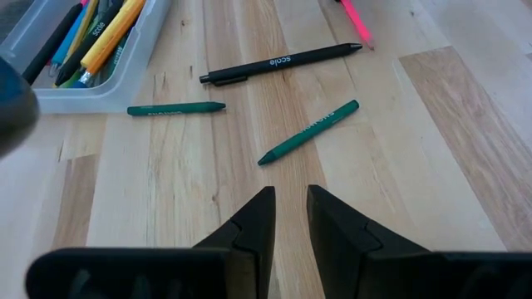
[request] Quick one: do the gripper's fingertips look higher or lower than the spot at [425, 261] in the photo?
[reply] Higher.
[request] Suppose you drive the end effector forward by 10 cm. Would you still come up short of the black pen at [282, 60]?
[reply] Yep.
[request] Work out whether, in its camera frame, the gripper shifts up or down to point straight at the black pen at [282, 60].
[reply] Up.
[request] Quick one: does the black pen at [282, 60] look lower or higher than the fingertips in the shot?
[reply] Higher.
